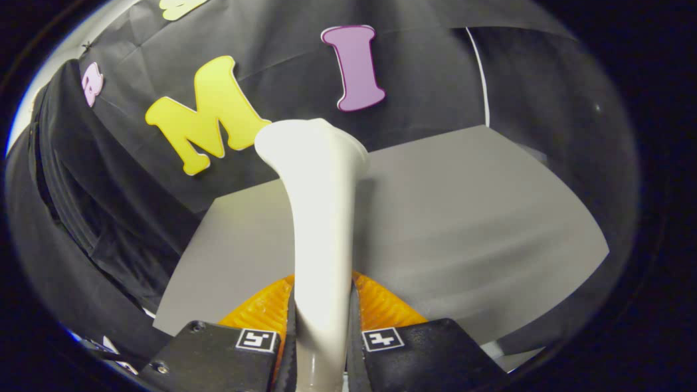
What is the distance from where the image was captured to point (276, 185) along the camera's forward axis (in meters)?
0.350

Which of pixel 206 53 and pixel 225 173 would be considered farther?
pixel 225 173

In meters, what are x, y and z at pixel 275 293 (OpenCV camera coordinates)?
(-0.040, 0.064, 0.104)

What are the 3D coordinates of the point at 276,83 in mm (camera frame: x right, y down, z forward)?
(-167, -311, 425)

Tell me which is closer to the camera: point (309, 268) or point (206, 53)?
point (309, 268)

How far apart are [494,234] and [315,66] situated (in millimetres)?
511

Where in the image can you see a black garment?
(73, 213)

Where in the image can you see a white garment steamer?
(319,213)

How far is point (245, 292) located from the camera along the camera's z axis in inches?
6.89

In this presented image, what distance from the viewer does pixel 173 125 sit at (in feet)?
1.418

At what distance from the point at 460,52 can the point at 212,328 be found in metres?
0.747

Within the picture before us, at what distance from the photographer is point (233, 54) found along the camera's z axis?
0.343 m

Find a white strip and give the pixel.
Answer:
(484, 85)

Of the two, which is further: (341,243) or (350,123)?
(350,123)

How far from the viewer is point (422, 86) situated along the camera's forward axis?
0.479m

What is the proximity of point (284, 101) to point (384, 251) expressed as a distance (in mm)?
471

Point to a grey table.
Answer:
(458, 226)

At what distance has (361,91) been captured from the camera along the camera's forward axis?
480 millimetres

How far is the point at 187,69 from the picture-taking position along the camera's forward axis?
334 mm

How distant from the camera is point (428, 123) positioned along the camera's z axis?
55.6 cm

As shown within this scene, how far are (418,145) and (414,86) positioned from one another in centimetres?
32.4
